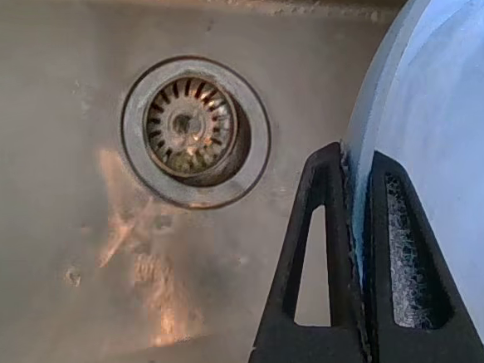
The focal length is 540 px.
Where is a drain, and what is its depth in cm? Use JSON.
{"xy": [196, 121], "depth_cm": 44.4}
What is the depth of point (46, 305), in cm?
37.0
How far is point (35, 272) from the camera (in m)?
0.370
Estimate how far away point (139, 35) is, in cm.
42.1
